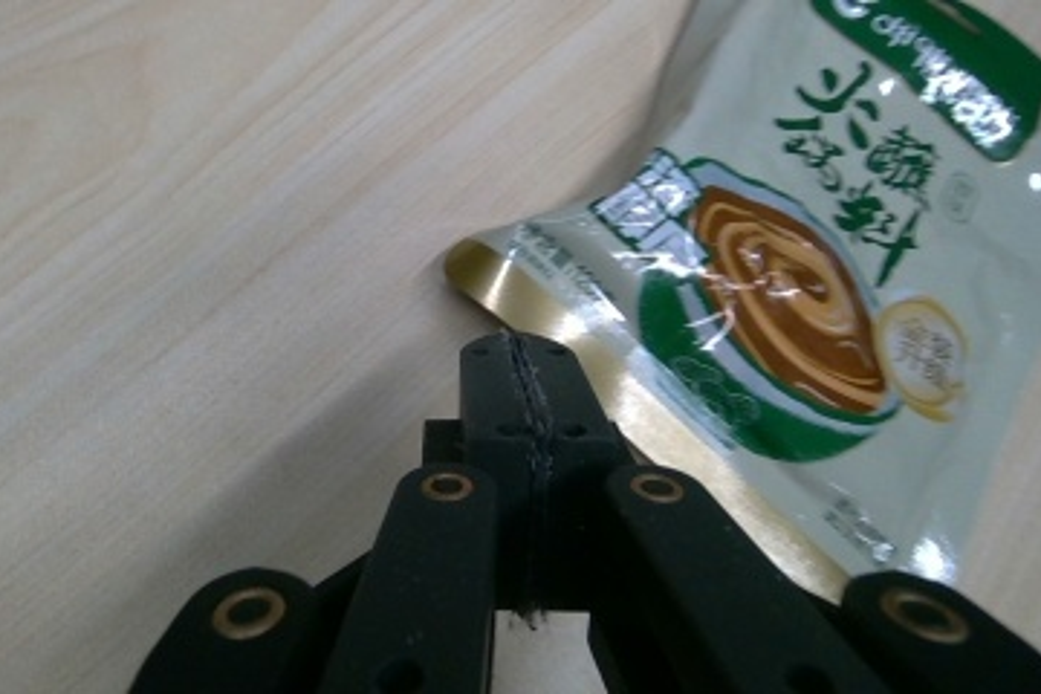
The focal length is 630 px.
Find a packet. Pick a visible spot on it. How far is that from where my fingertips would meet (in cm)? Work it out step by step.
Where the fingertips would meet: at (510, 389), depth ≈ 11.4 cm
Packet: at (799, 293), depth ≈ 15.1 cm
Ahead = object depth - fingertip depth = 15.1 - 11.4 = 3.7 cm
Right of the fingertips ≈ 7.3 cm
Down from the fingertips ≈ -2.0 cm
Straight-line distance = √(ahead² + right² + down²) = √(3.7² + 7.3² + (-2.0)²) = 8.4 cm
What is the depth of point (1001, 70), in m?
0.180
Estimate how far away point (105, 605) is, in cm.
11.3
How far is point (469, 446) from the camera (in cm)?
7.9
